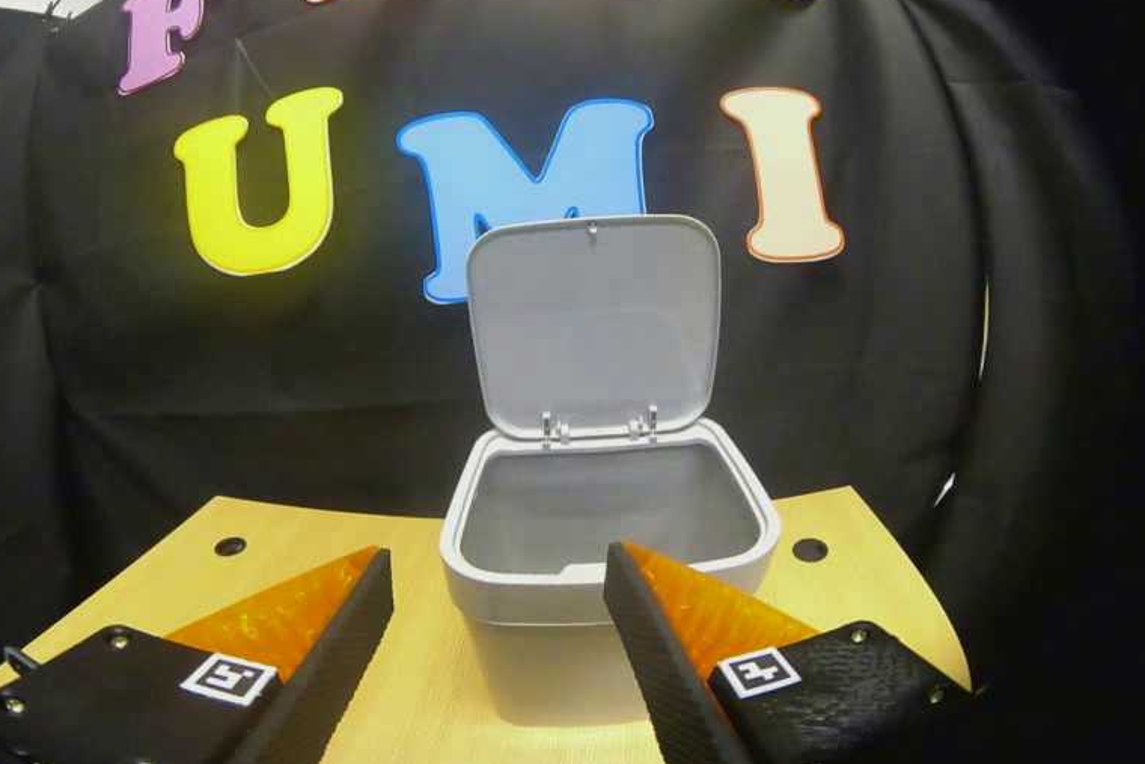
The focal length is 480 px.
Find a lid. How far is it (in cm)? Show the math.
Pixel: (589, 288)
Endpoints: (472, 330), (717, 321)
Apparent size = √((717 - 472)² + (330 - 321)²) = 245 px
True size ≈ 19.0 cm
Depth = focal length · true size / apparent size = 480 · 19.0 / 245 = 37.2 cm
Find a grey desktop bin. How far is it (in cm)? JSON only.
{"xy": [603, 464], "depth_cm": 37.8}
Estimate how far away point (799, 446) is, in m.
0.649
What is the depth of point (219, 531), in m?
0.573
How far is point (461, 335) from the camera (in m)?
0.628
